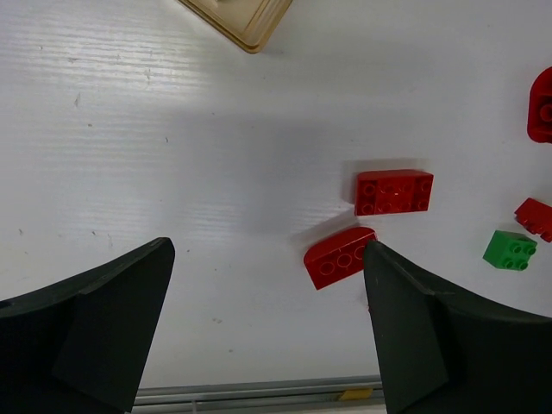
Out of the spot at (x=47, y=380) and the spot at (x=407, y=126), which one is the farther away? Answer: the spot at (x=407, y=126)
What's the depth to the long red brick at (x=394, y=192)? Answer: ~26.9 centimeters
In three-dimensional space, how far apart are the spot at (x=466, y=264) and the long red brick at (x=394, y=192)? Answer: ~13.2 centimeters
How far is it from the spot at (x=291, y=78) over to the spot at (x=373, y=181)? Answer: ~9.9 centimeters
Which would the camera see as farther away: the spot at (x=85, y=140) or the spot at (x=446, y=219)? Answer: the spot at (x=446, y=219)
